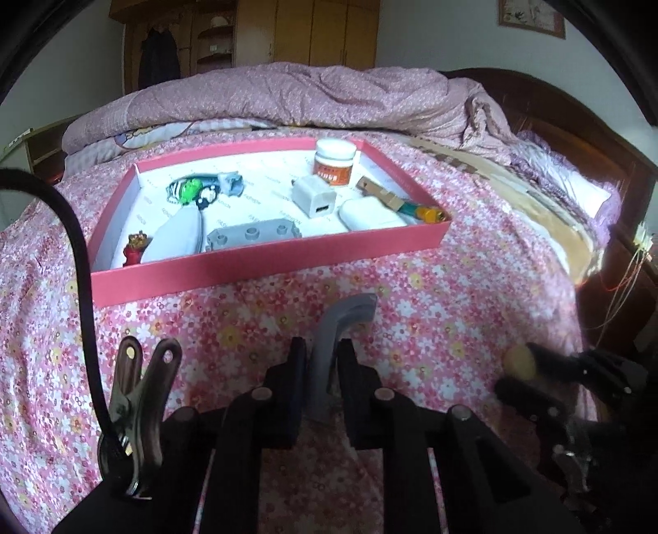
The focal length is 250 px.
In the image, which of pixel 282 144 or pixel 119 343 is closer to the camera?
pixel 119 343

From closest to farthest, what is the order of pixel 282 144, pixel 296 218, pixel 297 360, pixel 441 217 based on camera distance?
pixel 297 360 → pixel 441 217 → pixel 296 218 → pixel 282 144

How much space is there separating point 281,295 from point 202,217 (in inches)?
4.16

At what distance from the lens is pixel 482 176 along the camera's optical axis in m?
0.48

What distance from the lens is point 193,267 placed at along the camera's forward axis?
0.13 m

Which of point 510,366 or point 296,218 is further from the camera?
point 296,218

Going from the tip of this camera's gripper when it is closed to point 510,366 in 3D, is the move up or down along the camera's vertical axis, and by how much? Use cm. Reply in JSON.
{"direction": "down", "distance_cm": 2.7}

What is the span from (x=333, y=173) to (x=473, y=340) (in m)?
0.20

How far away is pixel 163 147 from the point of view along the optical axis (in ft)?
1.23

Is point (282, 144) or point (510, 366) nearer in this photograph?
point (510, 366)

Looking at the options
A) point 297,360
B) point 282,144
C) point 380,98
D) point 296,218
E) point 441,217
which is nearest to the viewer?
point 297,360

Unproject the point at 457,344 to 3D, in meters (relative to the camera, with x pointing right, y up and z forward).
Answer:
(0.093, -0.042, 0.147)

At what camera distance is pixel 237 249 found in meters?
0.14

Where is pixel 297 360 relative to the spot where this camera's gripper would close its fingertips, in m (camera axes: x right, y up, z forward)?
(-0.008, 0.003, -0.033)

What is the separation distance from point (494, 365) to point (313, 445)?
13.2cm

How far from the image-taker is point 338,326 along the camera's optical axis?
0.13m

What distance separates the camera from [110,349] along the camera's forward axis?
0.11 m

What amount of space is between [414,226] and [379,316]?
2.76 inches

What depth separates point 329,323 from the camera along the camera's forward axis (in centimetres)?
12.3

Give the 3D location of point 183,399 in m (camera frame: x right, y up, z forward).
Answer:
(-0.069, -0.061, 0.106)

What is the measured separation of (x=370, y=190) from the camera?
0.737 ft

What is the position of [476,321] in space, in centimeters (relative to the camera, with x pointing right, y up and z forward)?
(11.9, -3.1, 16.1)

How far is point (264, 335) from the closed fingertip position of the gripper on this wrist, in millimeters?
31

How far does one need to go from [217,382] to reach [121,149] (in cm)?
79.7

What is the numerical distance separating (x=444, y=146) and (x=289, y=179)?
2.550 ft

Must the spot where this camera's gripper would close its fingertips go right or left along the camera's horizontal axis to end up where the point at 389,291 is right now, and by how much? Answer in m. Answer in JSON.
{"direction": "right", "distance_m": 0.049}

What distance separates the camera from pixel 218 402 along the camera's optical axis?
0.357 feet
